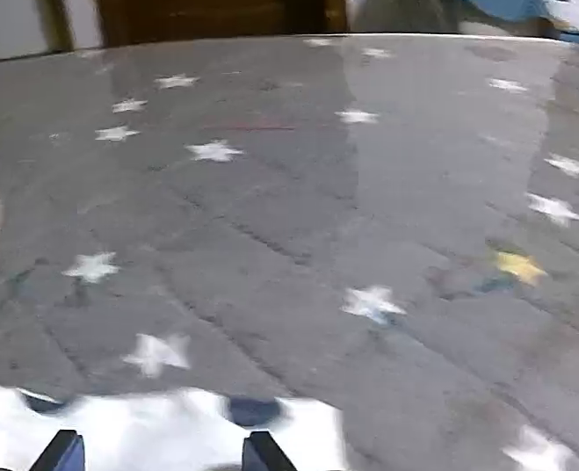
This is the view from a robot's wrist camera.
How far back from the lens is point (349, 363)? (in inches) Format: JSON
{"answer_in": 9.3}
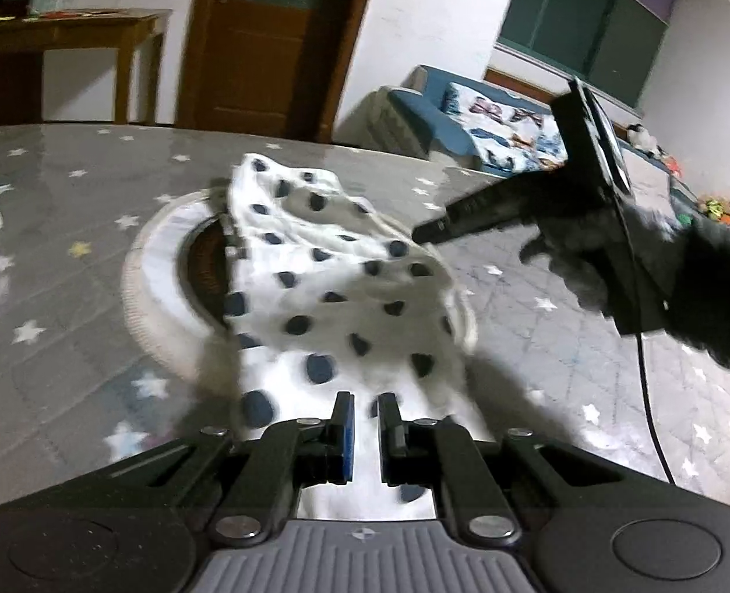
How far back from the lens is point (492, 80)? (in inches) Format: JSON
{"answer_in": 93.0}
